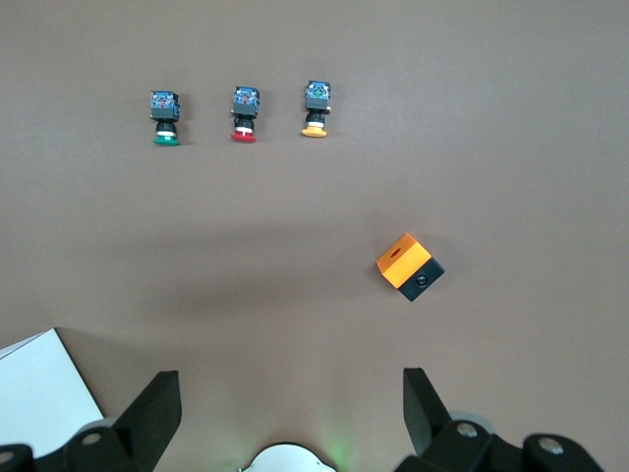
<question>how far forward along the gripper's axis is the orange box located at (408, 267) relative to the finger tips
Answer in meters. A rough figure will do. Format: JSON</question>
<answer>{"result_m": 0.40}</answer>
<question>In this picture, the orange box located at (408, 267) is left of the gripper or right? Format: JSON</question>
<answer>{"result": "right"}</answer>
